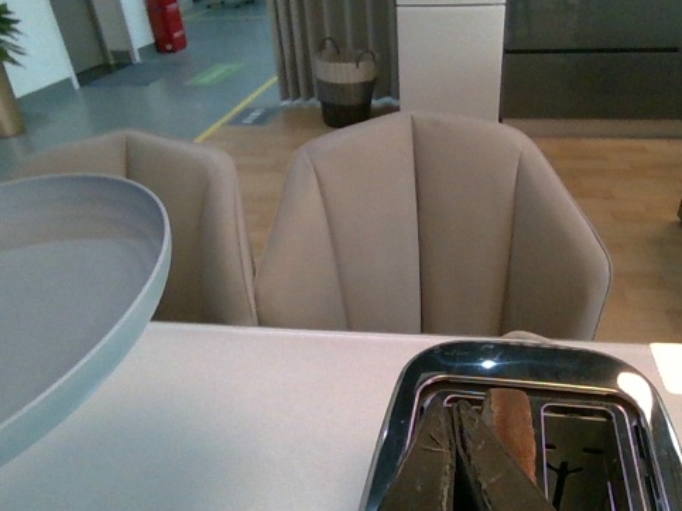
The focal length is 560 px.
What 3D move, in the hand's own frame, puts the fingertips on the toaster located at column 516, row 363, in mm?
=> 58 mm right; 133 mm down; 191 mm forward
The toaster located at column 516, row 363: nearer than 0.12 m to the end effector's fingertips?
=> No
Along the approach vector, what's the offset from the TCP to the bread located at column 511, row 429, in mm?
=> 98 mm
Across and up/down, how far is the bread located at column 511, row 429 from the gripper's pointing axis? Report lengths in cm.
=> 3.7 cm right; 9.6 cm down
